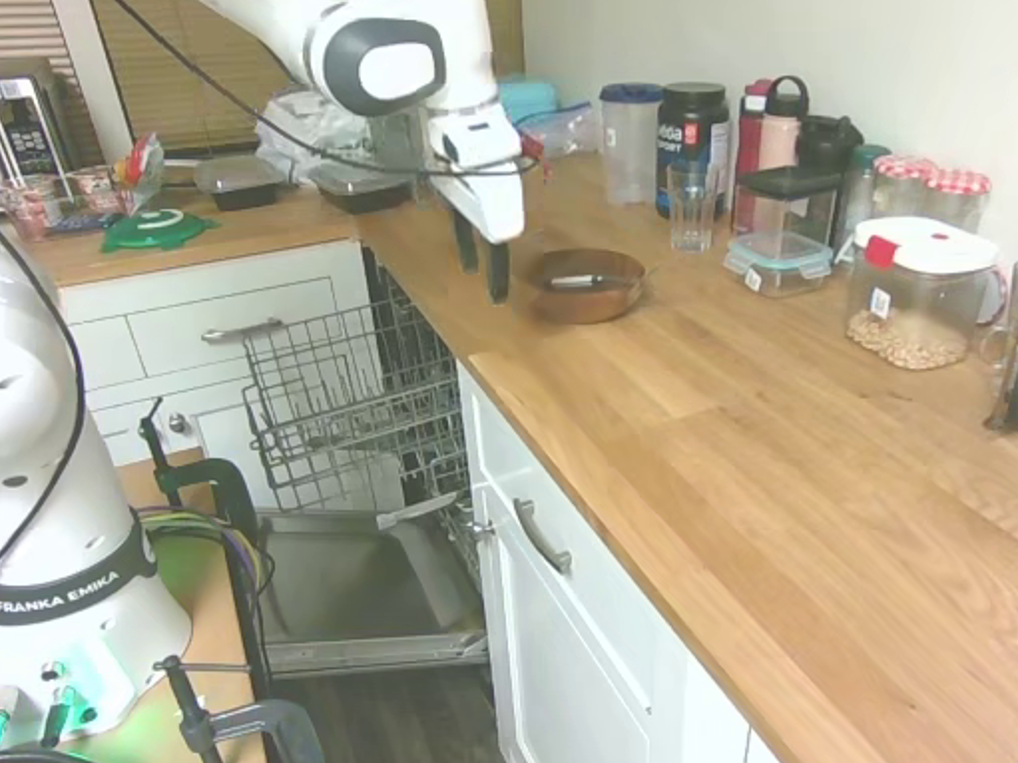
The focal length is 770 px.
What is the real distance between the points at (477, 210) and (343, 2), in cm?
21.6
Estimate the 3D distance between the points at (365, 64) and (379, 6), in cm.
5.4
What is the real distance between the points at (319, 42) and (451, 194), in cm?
21.9
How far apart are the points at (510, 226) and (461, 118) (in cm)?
11.2
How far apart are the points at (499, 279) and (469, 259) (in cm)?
9.3
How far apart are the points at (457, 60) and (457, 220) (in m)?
0.211
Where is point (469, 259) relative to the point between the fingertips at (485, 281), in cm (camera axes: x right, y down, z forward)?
-2.2, -2.9, 2.1
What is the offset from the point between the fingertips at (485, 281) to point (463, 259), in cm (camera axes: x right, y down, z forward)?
-2.9, -2.8, 1.7
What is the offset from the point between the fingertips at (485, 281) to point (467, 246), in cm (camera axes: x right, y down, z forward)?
-2.3, -4.4, 1.0
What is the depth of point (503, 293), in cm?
87.1
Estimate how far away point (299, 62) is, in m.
0.704
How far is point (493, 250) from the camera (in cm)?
82.3
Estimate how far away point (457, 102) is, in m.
0.744
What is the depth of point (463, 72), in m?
0.732
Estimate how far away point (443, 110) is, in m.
0.747
